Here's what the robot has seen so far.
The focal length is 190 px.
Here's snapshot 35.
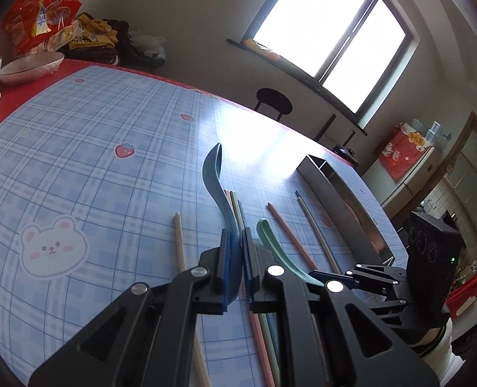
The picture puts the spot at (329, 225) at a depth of 304 millimetres.
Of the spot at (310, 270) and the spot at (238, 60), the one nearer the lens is the spot at (310, 270).
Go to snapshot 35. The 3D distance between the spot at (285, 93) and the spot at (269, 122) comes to 867 millimetres.
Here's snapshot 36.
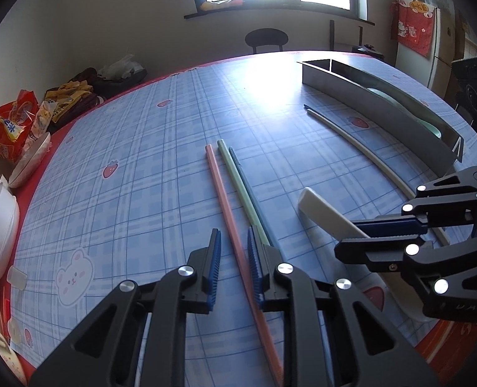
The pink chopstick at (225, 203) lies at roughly 147 millimetres from the camera.
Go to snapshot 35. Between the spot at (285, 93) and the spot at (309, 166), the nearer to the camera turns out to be the spot at (309, 166).
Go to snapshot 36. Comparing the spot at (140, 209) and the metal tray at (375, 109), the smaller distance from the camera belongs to the spot at (140, 209).
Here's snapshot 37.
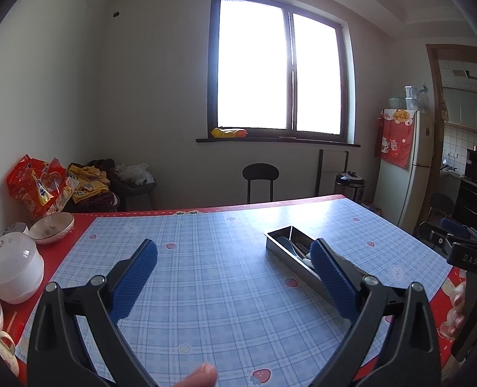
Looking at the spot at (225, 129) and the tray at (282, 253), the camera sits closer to the tray at (282, 253).
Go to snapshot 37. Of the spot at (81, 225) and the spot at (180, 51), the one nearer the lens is the spot at (81, 225).
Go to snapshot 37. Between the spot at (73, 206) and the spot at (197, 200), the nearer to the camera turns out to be the spot at (73, 206).
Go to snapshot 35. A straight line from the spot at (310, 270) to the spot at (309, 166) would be 221 millimetres long.
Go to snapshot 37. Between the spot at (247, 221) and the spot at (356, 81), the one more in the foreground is the spot at (247, 221).
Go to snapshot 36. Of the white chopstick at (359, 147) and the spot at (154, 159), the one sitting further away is the spot at (154, 159).
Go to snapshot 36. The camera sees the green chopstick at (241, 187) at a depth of 154 millimetres.
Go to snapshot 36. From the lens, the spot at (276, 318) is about 96 millimetres away.
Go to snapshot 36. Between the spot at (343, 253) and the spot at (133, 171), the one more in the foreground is the spot at (343, 253).
